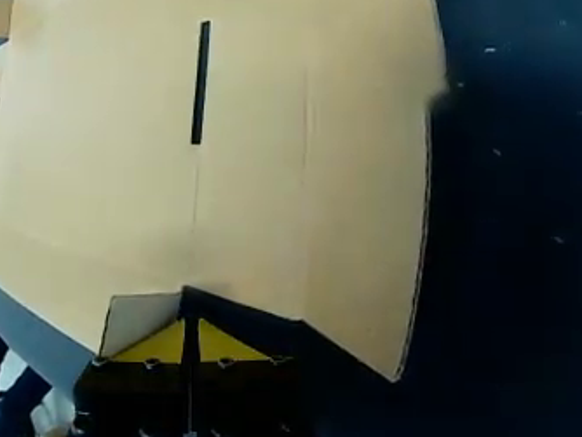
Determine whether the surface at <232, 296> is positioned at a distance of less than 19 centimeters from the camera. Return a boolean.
true
